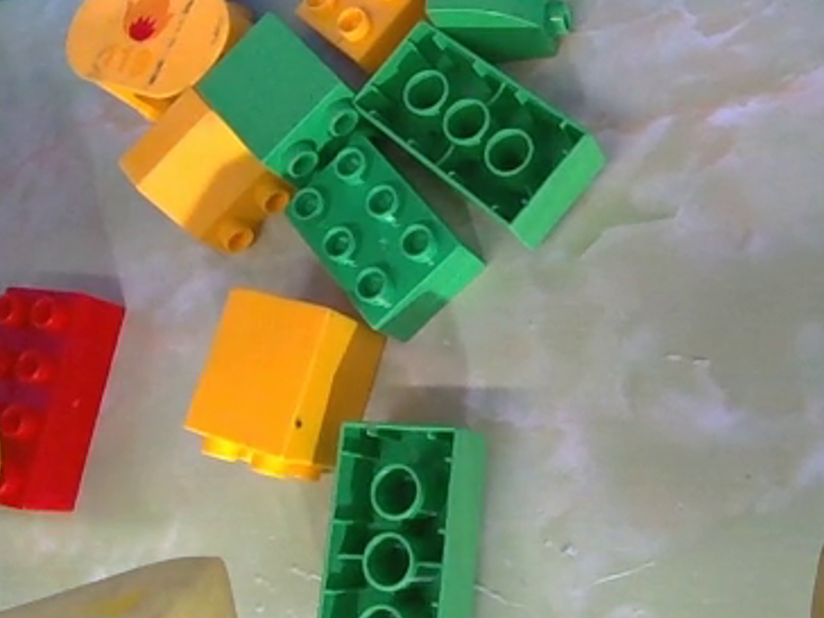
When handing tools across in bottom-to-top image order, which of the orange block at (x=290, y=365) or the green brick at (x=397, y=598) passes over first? the green brick
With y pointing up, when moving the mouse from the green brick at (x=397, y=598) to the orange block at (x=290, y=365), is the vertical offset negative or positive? positive
